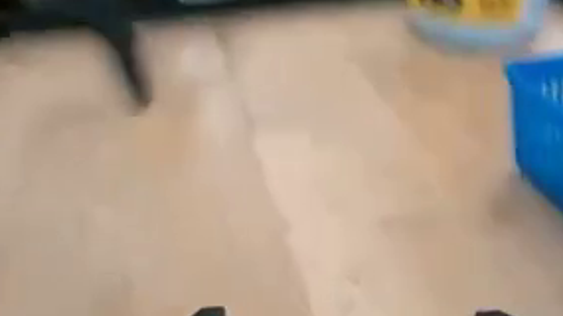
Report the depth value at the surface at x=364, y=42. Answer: 54.0 centimeters
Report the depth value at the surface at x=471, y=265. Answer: 30.0 centimeters
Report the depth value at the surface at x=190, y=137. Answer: 41.5 centimeters
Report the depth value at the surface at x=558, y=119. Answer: 30.6 centimeters
